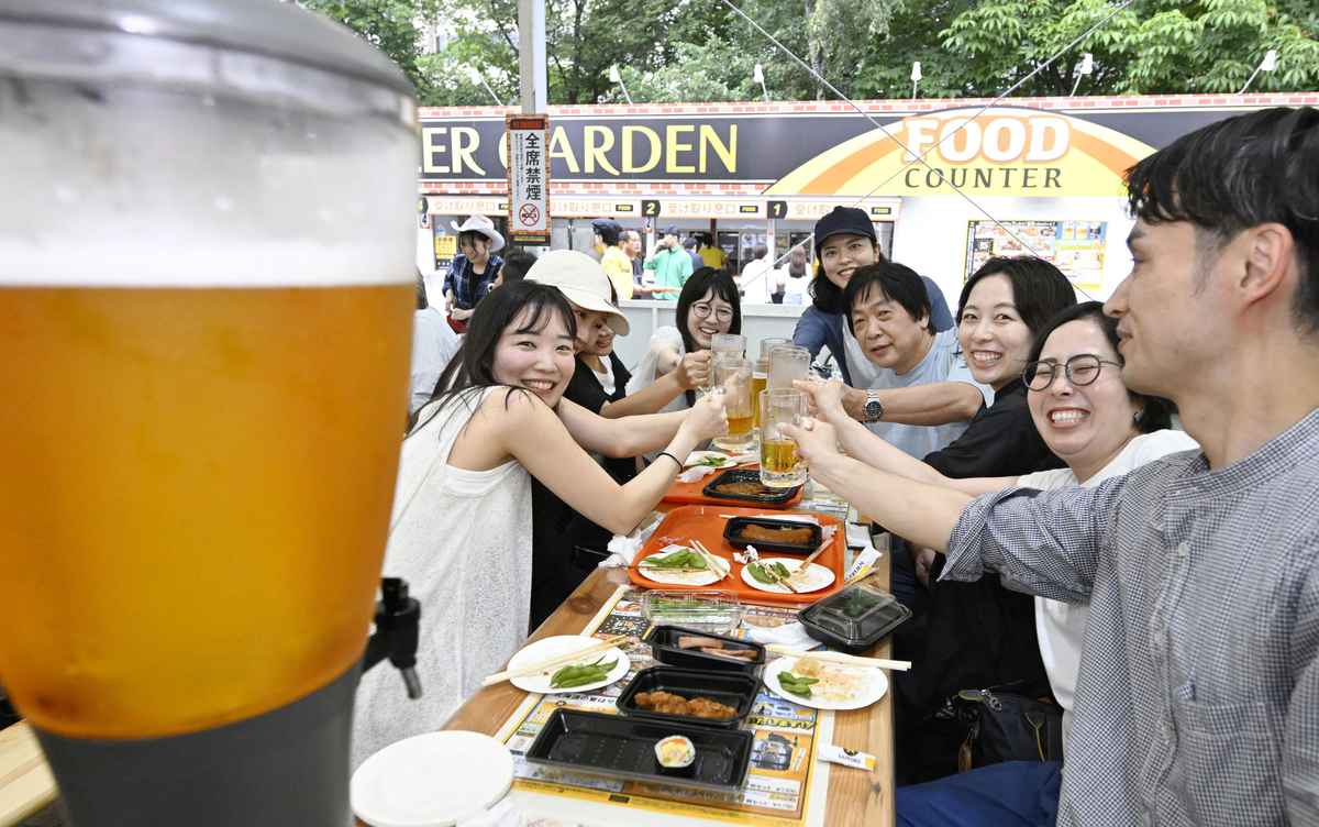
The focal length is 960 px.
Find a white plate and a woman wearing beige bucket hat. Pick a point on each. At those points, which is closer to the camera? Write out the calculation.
White plate: at (560, 649), depth ≈ 134.2 cm
Woman wearing beige bucket hat: at (587, 389), depth ≈ 246.6 cm
Comparison: 134.2 < 246.6
Answer: white plate
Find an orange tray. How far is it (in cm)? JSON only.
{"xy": [718, 547], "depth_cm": 181.5}
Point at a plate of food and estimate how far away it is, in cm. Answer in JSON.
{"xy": [824, 683], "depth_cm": 125.1}
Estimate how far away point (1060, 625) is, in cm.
141.2
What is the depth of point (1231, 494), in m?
0.935
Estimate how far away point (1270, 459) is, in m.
0.901
